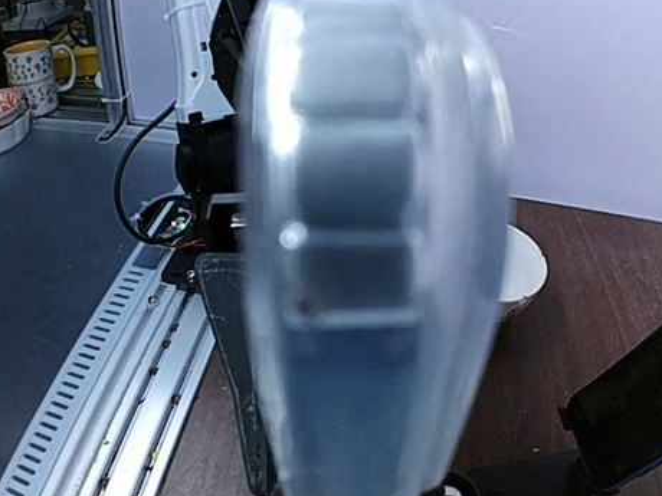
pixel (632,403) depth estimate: 0.242 metres
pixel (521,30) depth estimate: 0.544 metres
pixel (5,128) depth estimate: 0.621 metres
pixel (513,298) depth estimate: 0.448 metres
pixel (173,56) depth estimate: 0.642 metres
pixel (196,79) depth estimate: 0.402 metres
